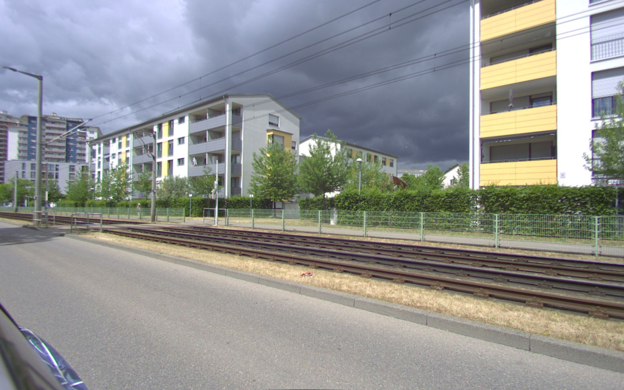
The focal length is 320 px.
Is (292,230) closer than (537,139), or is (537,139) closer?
(292,230)

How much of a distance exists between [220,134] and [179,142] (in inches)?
279

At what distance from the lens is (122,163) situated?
47968mm

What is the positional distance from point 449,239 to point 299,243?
19.2 ft

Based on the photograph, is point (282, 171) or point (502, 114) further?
point (282, 171)

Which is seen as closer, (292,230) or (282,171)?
(292,230)

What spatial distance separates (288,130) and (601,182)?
35.3 metres

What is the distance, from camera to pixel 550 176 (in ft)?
54.1

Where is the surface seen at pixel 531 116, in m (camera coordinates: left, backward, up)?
(-11.79, -17.06, 3.96)

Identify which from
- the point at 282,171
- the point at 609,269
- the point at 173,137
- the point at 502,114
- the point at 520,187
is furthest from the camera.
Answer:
the point at 173,137

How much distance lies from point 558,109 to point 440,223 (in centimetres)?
801

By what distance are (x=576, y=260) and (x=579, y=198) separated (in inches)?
262

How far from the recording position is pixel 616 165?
1367 cm

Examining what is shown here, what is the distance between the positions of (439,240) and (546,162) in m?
9.28

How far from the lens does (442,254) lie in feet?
33.3

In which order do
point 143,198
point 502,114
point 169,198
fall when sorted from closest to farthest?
point 502,114, point 169,198, point 143,198

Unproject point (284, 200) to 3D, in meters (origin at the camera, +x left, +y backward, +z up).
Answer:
(2.90, -42.07, -0.84)

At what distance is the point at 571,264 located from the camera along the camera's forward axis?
337 inches

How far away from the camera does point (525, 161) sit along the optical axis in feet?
56.4

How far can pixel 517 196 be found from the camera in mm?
14587

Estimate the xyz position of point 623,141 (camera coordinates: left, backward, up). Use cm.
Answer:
(-1198, -1228, 194)

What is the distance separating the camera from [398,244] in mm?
11389

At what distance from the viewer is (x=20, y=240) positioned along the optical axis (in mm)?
13089
